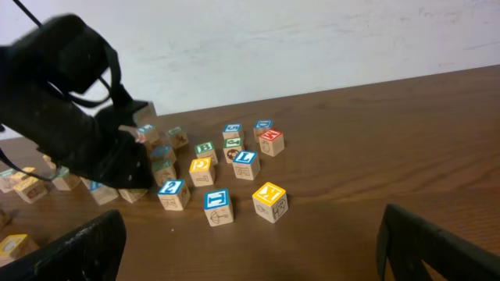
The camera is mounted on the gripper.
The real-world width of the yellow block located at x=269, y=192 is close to 2.8 centimetres.
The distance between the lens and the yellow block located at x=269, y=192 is 30.1 centimetres.
